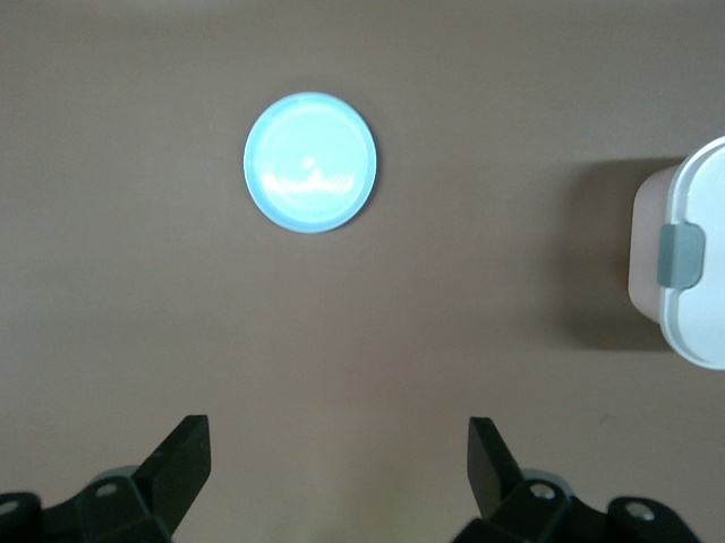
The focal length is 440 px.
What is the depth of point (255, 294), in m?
0.654
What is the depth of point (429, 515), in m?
0.674
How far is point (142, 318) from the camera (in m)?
0.680
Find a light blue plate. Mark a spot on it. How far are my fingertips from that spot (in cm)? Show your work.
Where the fingertips would meet: at (338, 442), depth ~ 16.4 cm
Light blue plate: at (310, 161), depth ~ 61.0 cm
Forward = object depth - fingertip depth = 61.0 - 16.4 = 44.6 cm
Right of the fingertips ~ -6.6 cm
Down from the fingertips ~ -22.2 cm
Total distance = sqrt(forward**2 + right**2 + down**2) = sqrt(44.6**2 + (-6.6)**2 + (-22.2)**2) = 50.3 cm
